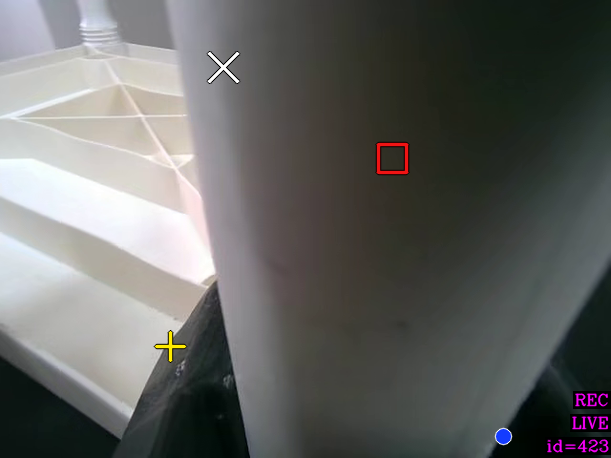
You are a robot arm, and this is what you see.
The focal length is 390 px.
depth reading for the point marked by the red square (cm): 4.4
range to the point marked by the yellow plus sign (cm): 6.4
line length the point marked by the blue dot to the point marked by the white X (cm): 7.1
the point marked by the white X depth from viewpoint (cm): 4.8
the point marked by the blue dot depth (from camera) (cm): 6.2
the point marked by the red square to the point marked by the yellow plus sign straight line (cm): 4.8
